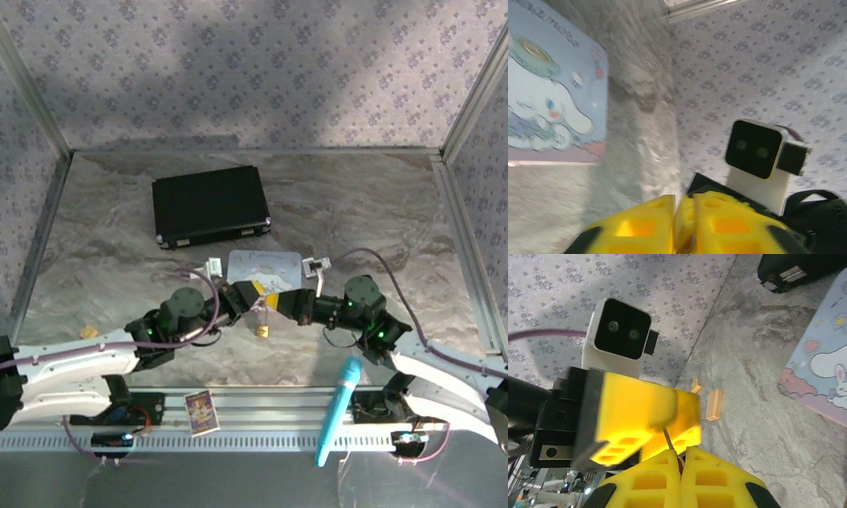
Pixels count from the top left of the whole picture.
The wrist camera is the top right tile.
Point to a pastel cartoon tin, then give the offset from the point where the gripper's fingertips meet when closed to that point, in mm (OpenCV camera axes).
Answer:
(544,95), offset (-102, -59, 64)

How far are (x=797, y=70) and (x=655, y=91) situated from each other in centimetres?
42.5

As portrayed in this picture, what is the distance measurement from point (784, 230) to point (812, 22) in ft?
2.48

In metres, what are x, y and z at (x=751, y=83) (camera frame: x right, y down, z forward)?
(0.235, -0.138, 0.645)

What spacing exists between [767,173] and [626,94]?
319mm

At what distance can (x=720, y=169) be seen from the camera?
63.2 centimetres

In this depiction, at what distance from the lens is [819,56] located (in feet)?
1.96

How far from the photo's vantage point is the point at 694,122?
26.71 inches

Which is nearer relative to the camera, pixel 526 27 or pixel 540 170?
pixel 526 27

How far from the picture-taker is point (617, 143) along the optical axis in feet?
1.19

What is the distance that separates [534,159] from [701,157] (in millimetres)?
546

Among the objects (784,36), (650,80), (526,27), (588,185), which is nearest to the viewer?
(526,27)

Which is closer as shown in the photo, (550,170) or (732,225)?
(732,225)

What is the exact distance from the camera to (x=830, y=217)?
173 mm

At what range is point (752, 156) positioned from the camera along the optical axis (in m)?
0.16

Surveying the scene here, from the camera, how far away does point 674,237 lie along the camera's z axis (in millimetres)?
80

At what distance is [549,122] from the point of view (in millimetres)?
159

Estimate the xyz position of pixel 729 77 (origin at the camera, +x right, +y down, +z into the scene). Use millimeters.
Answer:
(171, -158, 671)
